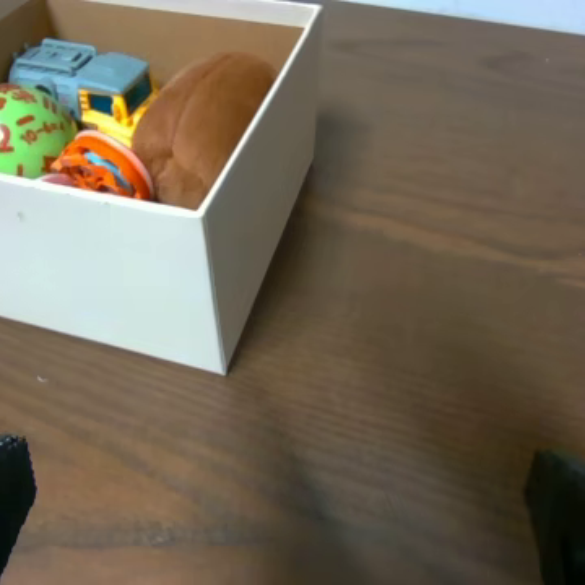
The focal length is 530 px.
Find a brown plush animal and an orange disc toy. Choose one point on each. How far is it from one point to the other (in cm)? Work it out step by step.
Brown plush animal: pixel (199, 116), depth ~ 26.0 cm
Orange disc toy: pixel (104, 169), depth ~ 26.1 cm
Gap across the image ~ 5.4 cm
Depth gap = 26.1 - 26.0 = 0.1 cm
Total distance = sqrt(gap across the image**2 + depth gap**2) = sqrt(5.4**2 + 0.1**2) = 5.4 cm
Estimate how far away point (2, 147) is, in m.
0.269
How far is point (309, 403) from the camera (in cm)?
24.7
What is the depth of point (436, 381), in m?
0.255
